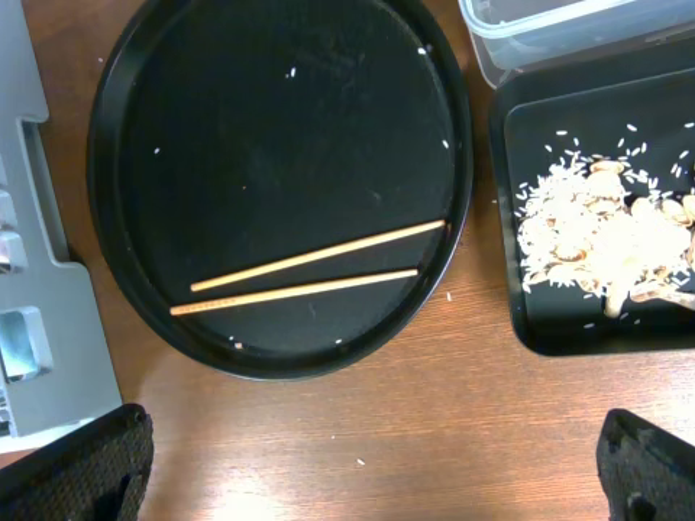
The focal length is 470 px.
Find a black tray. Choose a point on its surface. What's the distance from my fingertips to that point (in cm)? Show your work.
Where the fingertips would meet: at (371, 432), depth ≈ 9.5 cm
Black tray: at (645, 87), depth ≈ 31.7 cm
Ahead = object depth - fingertip depth = 31.7 - 9.5 = 22.2 cm
Right of the fingertips ≈ 18.5 cm
Down from the fingertips ≈ -15.2 cm
Straight-line distance = √(ahead² + right² + down²) = √(22.2² + 18.5² + (-15.2)²) = 32.7 cm
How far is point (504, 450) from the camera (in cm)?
36.4
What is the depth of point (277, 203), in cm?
40.6
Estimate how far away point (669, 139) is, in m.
0.314
